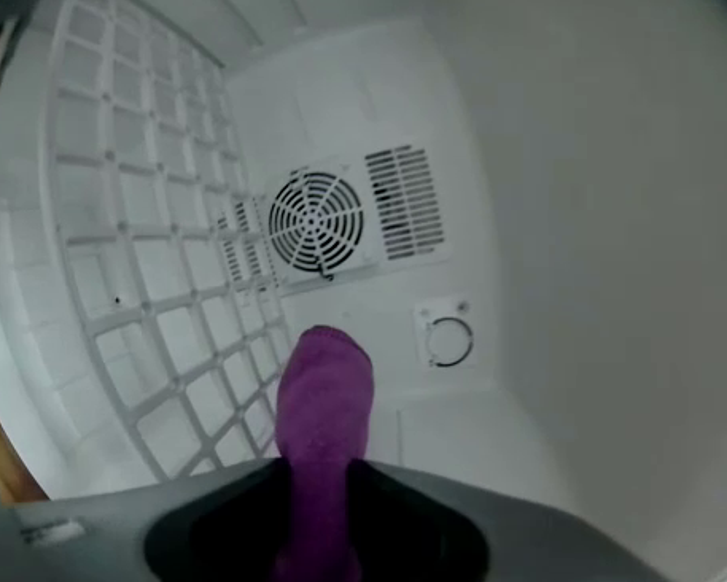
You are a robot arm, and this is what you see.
Q1. How far apart, point to point, are pixel (209,438) and pixel (377,294) (centimetres)?
A1. That's roughly 16.9 centimetres.

Q2. Is it pixel (209,438) or pixel (396,277) that's closer to the camera?
A2. That's pixel (209,438).

Q3. Using depth, how far is pixel (396,277) from pixel (269,234) (centimetres)?
A3. It's about 11.9 centimetres.

Q4. Camera-wise, pixel (293,180) or pixel (137,407), which is closer?
A4. Pretty sure it's pixel (137,407).

Q5. How far does the camera sit from pixel (377,294) (centimetres)?
A5. 21.6 centimetres.

Q6. Measure pixel (164,267) to pixel (137,407), straight line. Answer in centimetres.
A6. Somewhere around 24.6 centimetres.

